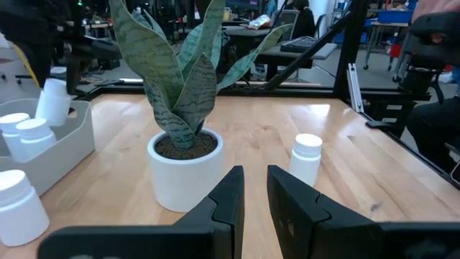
If someone crossed the bottle at (24, 220) over to the gripper's opposite side, would it move left or right as seen by the camera?
right

Scanning the photo from the right edge inward, does the round cap at (309, 142) show up earlier than the bottle at (24, 220)?
yes

If the hand sits mid-frame, which side of it, left or right, has more room to spare because of the round cap at (309, 142)?
left

With the camera's leftward direction counted as positive, is the sideways correction the gripper needs to line up with the white cap at (15, 183) positive or negative?
positive

Suppose the image were accidentally flipped left-to-right. On which side of centre would the white cap at (15, 183) then be, right or left?
right

